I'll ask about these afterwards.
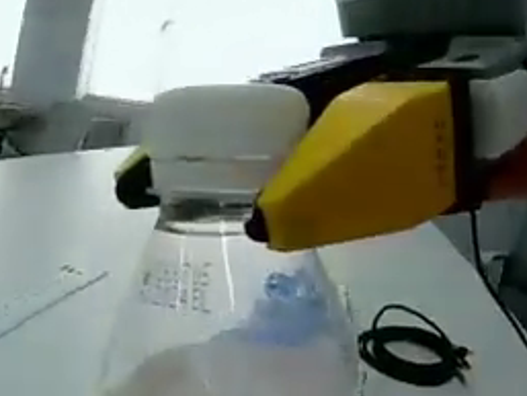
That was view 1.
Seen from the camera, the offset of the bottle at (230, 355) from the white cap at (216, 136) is 0.3 centimeters right, 3.9 centimeters down and 0.3 centimeters back.
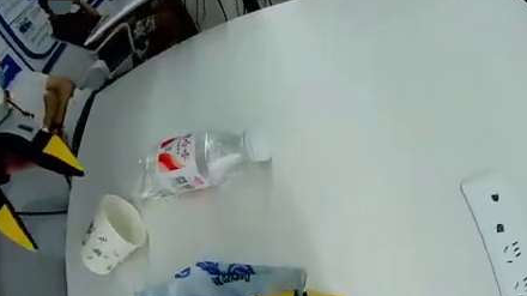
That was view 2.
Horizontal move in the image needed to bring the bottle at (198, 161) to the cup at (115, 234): left.
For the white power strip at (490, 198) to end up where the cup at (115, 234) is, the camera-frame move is 39.0 centimeters left, 3.7 centimeters down and 0.5 centimeters forward.
